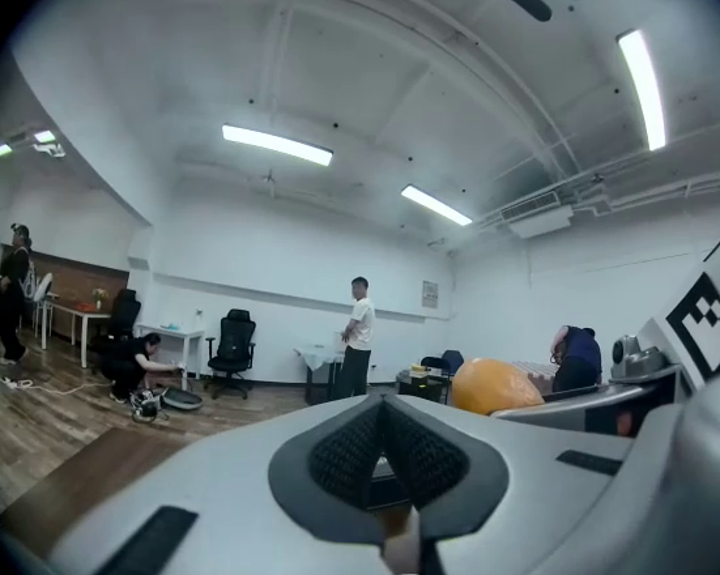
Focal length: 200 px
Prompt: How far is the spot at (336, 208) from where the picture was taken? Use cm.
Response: 373.0 centimeters

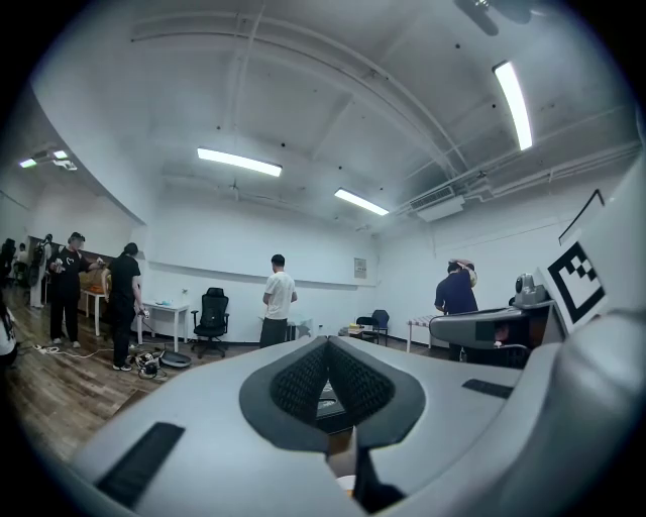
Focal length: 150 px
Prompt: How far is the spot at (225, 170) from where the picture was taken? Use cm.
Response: 261.6 centimeters

